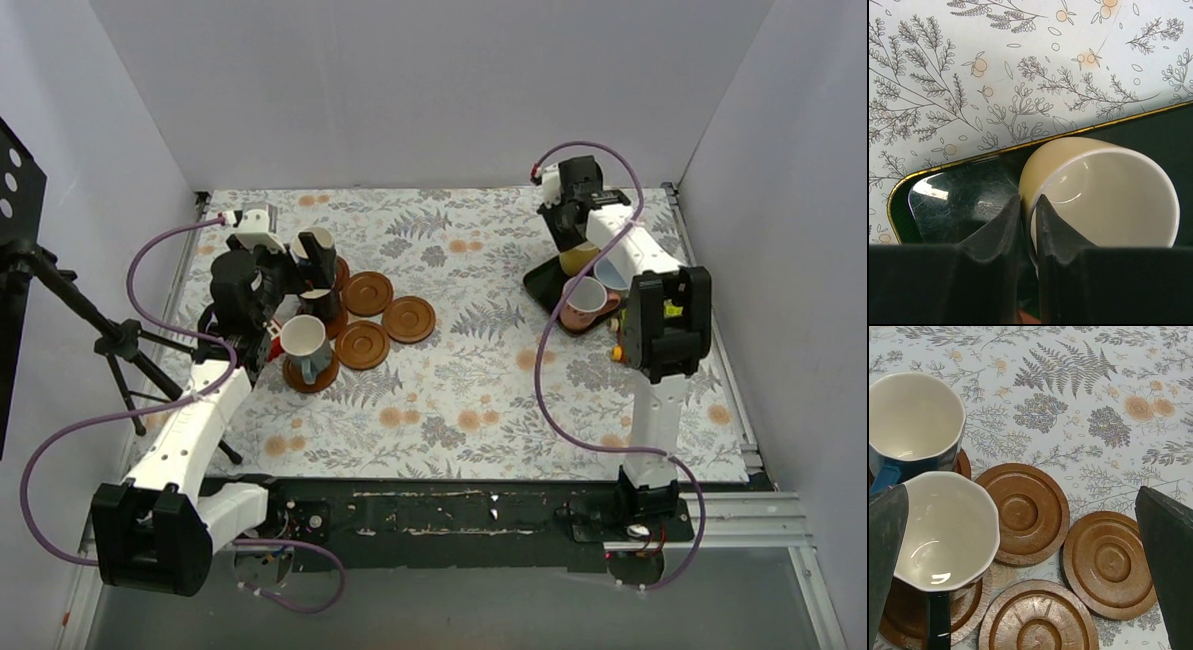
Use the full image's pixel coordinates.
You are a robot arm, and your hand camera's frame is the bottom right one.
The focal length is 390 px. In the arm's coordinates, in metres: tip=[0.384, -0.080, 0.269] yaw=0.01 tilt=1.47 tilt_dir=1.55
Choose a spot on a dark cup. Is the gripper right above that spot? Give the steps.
Dark cup: at (946, 530)
Going straight down, the gripper lands at: (974, 589)
Error right in the image ~ -0.024 m
Error up in the image ~ 0.040 m
Image right, in the arm's axes = (cos(yaw), sin(yaw)) = (cos(0.01), sin(0.01)) = (1.000, 0.010)
Image up, in the arm's axes = (-sin(yaw), cos(yaw)) = (-0.010, 1.000)
Move = error right * image right + error up * image up = -0.024 * (1.000, 0.010) + 0.040 * (-0.010, 1.000) = (-0.024, 0.040) m
Goal = tip + move = (0.384, -0.080) + (-0.024, 0.040) = (0.360, -0.040) m
Length of the move = sqrt((-0.024)**2 + 0.040**2) = 0.047 m
Lined up (within 0.02 m)? 0.047 >= 0.02, so no
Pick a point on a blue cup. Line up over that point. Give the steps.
Blue cup: at (910, 417)
Going straight down, the gripper lands at: (974, 589)
Error right in the image ~ -0.065 m
Error up in the image ~ 0.137 m
Image right, in the arm's axes = (cos(yaw), sin(yaw)) = (cos(0.01), sin(0.01)) = (1.000, 0.010)
Image up, in the arm's axes = (-sin(yaw), cos(yaw)) = (-0.010, 1.000)
Move = error right * image right + error up * image up = -0.065 * (1.000, 0.010) + 0.137 * (-0.010, 1.000) = (-0.066, 0.136) m
Goal = tip + move = (0.384, -0.080) + (-0.066, 0.136) = (0.318, 0.056) m
Length of the move = sqrt((-0.066)**2 + 0.136**2) = 0.151 m
Lined up to begin with (within 0.02 m)? 0.151 >= 0.02, so no
